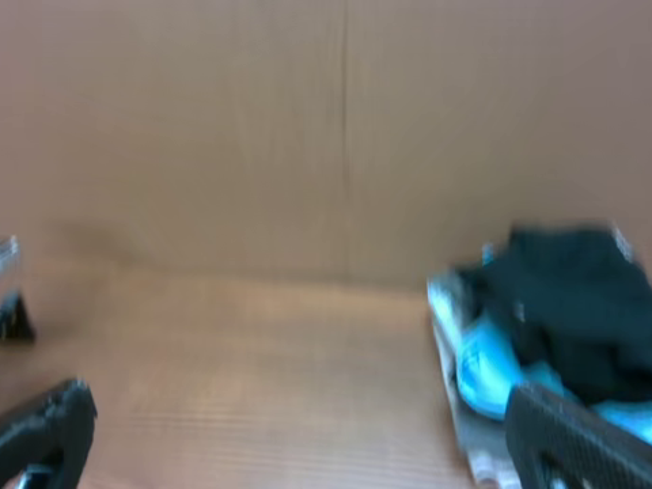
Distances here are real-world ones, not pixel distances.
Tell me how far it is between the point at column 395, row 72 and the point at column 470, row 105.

I'd say 9.9 centimetres.

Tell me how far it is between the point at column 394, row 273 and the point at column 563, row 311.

I'd say 30.7 centimetres.

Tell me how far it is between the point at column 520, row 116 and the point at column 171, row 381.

I'd say 58.4 centimetres.

